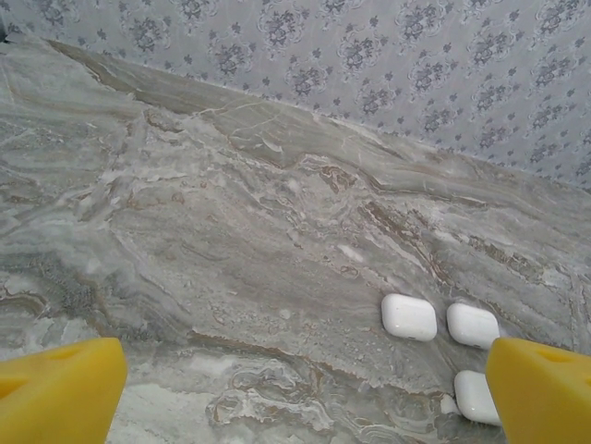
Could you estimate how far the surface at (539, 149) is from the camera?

Roughly 66.0 cm.

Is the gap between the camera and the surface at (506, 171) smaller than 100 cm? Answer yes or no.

Yes.

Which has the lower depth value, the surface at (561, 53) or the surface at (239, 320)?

The surface at (239, 320).

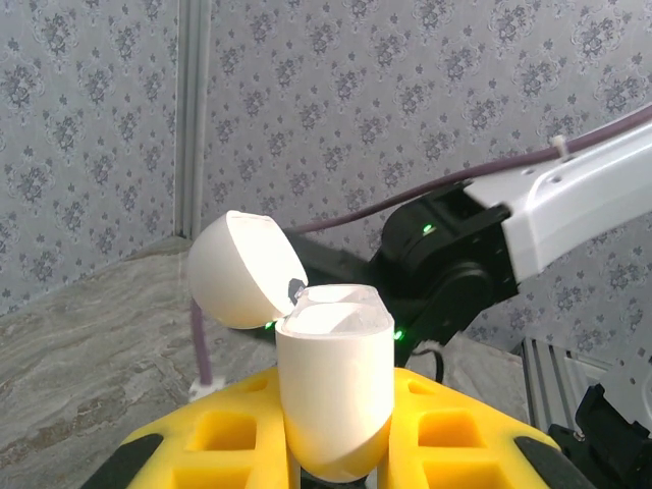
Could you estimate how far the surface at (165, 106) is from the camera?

Roughly 74.7 cm.

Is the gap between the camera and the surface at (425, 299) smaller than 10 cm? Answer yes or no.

No.

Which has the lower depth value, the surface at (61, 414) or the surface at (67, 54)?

The surface at (61, 414).

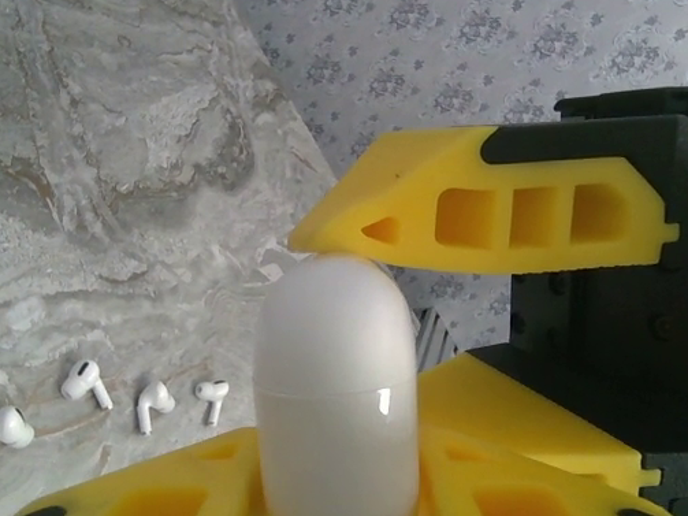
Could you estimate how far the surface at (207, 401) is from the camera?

Roughly 37.3 cm.

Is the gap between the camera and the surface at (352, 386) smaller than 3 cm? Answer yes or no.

No.

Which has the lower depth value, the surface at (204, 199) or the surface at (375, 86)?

The surface at (204, 199).

